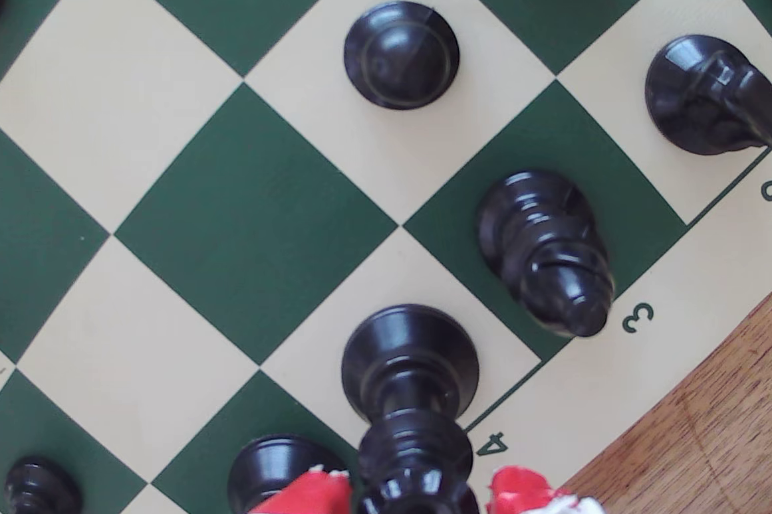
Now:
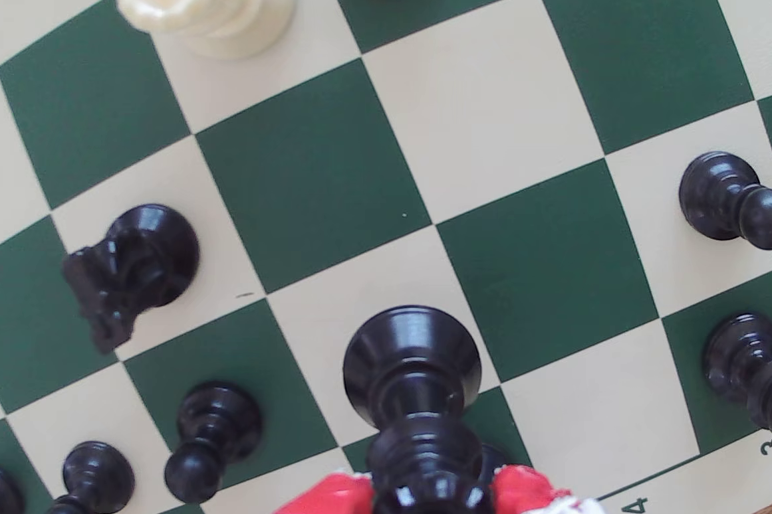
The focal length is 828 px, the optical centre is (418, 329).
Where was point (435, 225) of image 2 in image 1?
[113, 235]
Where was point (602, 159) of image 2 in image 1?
[243, 84]
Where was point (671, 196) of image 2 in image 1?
[343, 84]
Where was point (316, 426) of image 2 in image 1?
[120, 471]
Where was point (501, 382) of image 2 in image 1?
[259, 366]
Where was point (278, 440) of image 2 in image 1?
[98, 495]
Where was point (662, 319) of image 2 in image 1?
[404, 225]
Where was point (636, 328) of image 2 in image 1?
[377, 248]
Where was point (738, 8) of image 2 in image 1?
out of view
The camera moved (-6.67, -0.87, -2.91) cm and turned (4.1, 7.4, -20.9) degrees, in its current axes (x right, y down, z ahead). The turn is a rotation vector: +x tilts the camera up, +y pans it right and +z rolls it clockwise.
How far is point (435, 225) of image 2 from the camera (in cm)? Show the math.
In image 1: (113, 235)
Lens distortion: too large to triangulate
Depth ~ 16.1 cm
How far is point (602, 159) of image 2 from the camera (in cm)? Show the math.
In image 1: (243, 84)
Lens distortion: too large to triangulate
Depth ~ 15.7 cm
